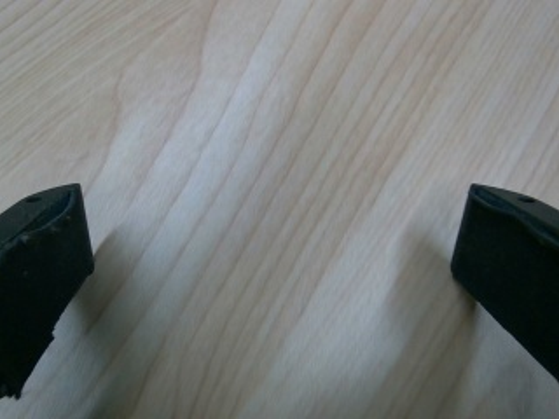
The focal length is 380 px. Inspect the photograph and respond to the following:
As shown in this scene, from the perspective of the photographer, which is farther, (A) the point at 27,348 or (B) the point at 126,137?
(B) the point at 126,137

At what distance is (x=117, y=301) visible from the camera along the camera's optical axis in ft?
0.293

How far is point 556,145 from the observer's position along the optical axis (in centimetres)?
11.9

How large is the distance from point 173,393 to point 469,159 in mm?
101

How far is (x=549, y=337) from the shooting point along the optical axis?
0.070 m

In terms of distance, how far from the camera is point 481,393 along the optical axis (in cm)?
9.0

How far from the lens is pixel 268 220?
101 mm

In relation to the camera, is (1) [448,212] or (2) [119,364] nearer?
(2) [119,364]

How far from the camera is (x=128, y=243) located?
0.095 m

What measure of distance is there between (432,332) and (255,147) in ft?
0.216

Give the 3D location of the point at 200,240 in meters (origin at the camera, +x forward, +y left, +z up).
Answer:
(0.097, 0.021, -0.008)

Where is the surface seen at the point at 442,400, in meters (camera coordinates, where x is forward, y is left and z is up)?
(0.089, -0.037, -0.043)

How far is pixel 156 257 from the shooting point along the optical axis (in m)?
0.094

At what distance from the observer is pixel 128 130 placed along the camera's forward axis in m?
0.108

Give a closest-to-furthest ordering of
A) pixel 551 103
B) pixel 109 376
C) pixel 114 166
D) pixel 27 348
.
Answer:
pixel 27 348, pixel 109 376, pixel 114 166, pixel 551 103

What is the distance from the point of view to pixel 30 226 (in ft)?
0.204

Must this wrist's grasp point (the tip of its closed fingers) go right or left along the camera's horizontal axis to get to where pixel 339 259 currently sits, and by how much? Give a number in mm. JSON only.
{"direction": "right", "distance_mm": 20}

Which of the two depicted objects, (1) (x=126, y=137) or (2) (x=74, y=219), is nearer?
(2) (x=74, y=219)

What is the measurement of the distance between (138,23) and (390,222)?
0.104m

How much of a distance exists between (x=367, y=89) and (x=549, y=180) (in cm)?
5.7

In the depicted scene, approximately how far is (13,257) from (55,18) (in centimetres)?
10.4

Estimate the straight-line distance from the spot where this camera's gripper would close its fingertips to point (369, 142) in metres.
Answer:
0.035

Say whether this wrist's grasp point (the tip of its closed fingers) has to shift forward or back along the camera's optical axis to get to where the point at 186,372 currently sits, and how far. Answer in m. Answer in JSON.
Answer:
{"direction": "back", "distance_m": 0.023}

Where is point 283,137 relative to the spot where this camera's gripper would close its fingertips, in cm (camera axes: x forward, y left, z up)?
(0.4, -0.6, 1.7)

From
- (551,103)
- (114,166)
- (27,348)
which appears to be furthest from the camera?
(551,103)

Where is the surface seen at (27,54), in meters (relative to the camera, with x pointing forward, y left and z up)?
(0.115, 0.082, 0.050)
